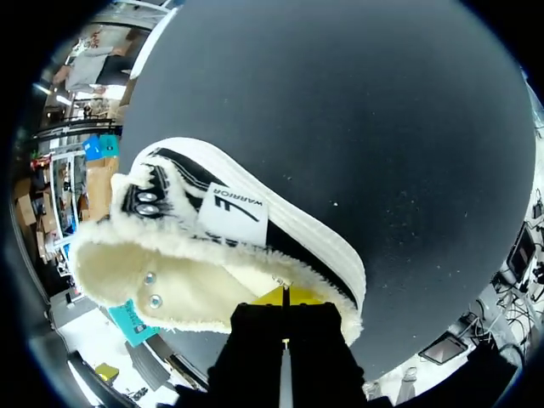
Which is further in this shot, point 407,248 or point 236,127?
point 236,127

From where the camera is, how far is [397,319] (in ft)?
0.35

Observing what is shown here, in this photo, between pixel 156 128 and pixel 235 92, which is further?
pixel 156 128

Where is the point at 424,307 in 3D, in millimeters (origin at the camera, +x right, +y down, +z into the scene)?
(113, 73, 96)

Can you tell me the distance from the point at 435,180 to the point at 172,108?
27.8cm

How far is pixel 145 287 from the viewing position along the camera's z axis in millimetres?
93

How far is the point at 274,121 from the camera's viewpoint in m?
0.12

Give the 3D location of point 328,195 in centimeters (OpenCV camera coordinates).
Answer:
(3.0, -1.4, 11.5)

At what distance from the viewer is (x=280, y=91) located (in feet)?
0.36

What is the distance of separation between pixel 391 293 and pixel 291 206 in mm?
101

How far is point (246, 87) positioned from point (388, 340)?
0.26m

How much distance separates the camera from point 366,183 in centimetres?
10.2

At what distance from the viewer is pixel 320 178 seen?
11.4cm

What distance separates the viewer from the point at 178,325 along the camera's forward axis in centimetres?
8.9

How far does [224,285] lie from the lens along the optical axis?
5.08 inches

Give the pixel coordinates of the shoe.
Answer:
[191, 275]

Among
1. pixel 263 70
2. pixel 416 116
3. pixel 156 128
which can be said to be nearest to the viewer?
pixel 416 116

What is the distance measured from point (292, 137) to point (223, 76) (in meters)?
0.10
